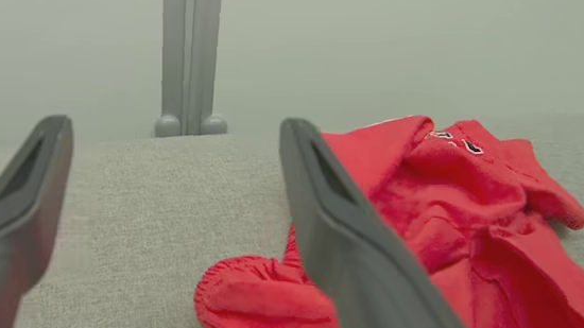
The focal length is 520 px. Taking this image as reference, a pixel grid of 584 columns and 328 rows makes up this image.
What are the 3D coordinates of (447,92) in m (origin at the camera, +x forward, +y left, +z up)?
(0.942, -0.251, 0.122)

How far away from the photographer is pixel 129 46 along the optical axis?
695 mm

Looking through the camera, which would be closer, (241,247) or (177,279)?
(177,279)

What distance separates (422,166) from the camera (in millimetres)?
372

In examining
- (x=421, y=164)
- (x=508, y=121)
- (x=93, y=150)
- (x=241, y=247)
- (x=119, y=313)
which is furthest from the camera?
(x=508, y=121)

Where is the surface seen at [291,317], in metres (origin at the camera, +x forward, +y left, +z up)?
(0.228, 0.001, -0.063)

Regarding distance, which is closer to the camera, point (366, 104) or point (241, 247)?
point (241, 247)

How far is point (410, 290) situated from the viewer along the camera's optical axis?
77 millimetres

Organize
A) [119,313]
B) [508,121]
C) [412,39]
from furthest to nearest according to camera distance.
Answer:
1. [412,39]
2. [508,121]
3. [119,313]

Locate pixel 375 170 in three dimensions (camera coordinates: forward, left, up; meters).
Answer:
(0.344, -0.049, -0.003)

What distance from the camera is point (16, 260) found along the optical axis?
7.1cm

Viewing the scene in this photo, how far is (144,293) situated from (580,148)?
1.437 ft

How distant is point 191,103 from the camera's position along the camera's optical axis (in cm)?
77.2

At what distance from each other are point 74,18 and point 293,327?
1.870 feet

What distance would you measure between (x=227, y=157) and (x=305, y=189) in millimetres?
354

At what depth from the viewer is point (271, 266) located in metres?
0.267

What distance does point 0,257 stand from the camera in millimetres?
67

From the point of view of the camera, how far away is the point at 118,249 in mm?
311

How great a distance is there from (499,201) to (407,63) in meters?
0.563

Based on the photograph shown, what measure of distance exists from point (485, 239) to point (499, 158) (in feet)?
0.358

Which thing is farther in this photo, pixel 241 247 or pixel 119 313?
pixel 241 247

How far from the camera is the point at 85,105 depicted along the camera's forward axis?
28.05 inches

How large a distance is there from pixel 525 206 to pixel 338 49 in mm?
493
